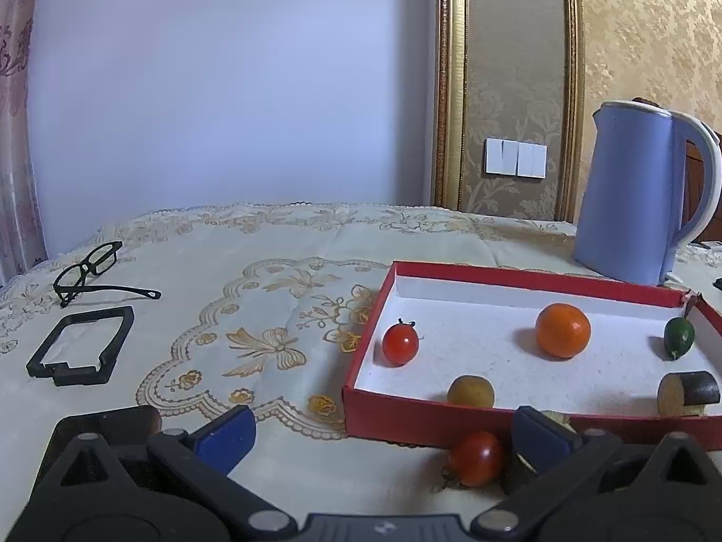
Swinging the camera right or left would put the green fruit at x=679, y=339 farther from the centre of view. Which is it? Answer: left
Suppose the cherry tomato at x=401, y=342 leans over sideways onto the green fruit at x=679, y=339. Which side of the cherry tomato at x=401, y=342 should be propped, right or left, camera's view? Answer: right
